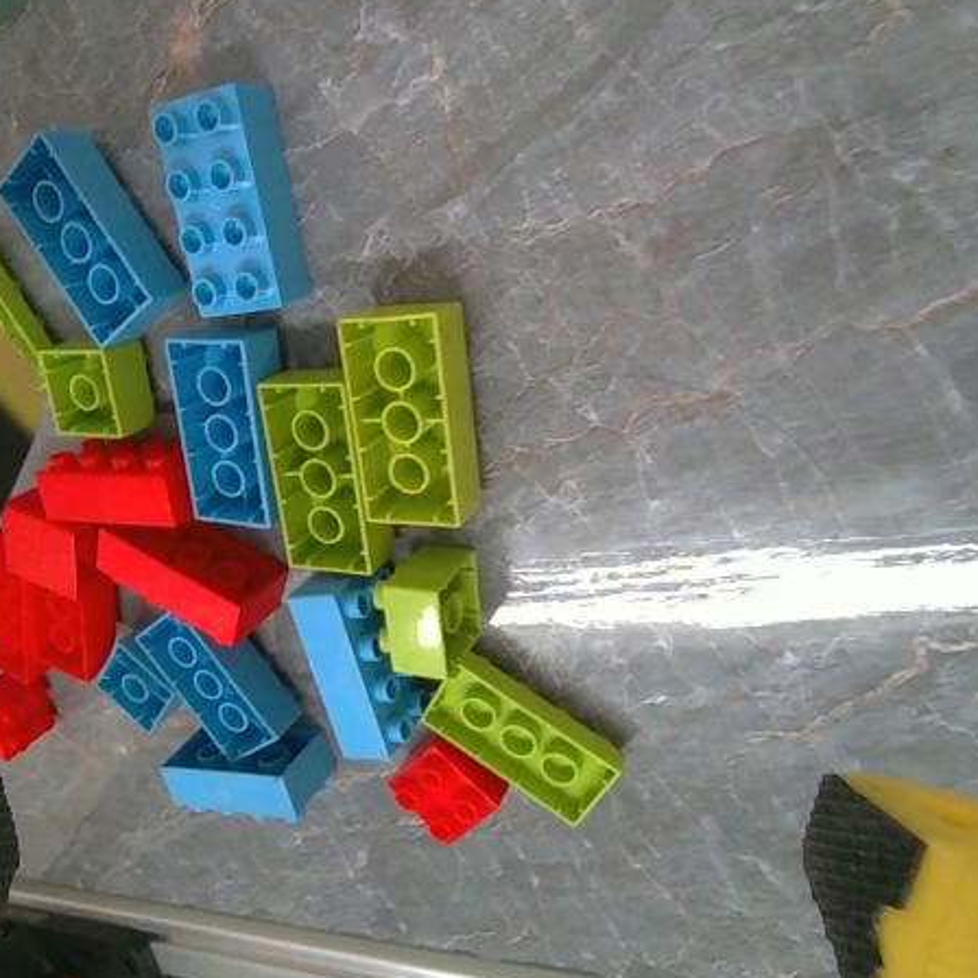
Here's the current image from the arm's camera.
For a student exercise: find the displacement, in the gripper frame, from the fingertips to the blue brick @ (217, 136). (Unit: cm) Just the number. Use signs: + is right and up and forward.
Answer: (-5.5, +5.7, +19.8)
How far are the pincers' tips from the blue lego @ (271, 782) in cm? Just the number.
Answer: 24.5
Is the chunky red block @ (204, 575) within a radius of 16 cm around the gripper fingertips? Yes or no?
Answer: no
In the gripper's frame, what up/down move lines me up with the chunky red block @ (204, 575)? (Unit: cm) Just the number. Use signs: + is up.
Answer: -8.7
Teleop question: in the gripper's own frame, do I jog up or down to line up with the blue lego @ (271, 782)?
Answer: down
